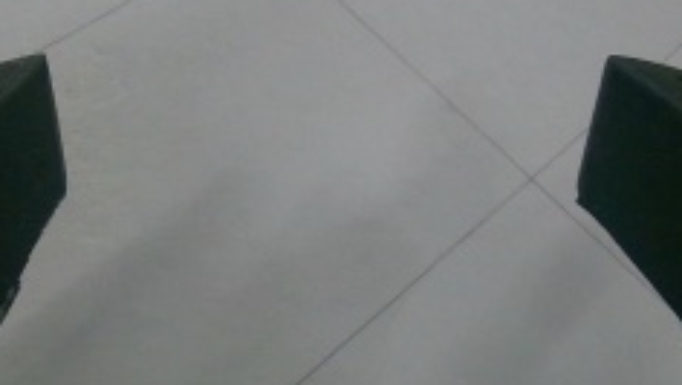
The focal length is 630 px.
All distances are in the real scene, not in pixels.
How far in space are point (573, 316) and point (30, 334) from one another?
0.103m

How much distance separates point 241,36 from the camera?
5.72 inches

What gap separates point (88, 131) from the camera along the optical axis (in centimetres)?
13.1

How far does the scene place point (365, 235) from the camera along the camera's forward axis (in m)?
0.129

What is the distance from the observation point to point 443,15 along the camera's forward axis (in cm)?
15.4

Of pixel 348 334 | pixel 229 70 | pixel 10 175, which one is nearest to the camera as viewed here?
pixel 10 175

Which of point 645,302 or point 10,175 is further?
point 645,302

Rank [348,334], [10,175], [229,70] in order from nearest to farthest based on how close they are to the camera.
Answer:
1. [10,175]
2. [348,334]
3. [229,70]

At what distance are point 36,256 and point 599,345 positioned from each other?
109 millimetres

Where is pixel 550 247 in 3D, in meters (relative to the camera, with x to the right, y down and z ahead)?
(0.042, 0.011, 0.132)

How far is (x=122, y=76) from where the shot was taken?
0.137m

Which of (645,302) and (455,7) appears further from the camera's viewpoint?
(455,7)

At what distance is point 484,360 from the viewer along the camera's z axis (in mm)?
122

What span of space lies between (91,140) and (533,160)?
0.096 meters

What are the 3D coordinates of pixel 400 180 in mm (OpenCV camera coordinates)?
(12, -3, 135)

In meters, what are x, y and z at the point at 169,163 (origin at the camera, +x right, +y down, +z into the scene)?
(-0.036, -0.006, 0.130)

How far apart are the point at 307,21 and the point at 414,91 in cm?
3.1

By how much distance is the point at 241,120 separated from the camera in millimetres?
136

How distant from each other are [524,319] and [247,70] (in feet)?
0.257

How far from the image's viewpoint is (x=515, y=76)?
149mm

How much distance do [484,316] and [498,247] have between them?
1.5cm

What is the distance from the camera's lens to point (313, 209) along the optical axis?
0.426 ft
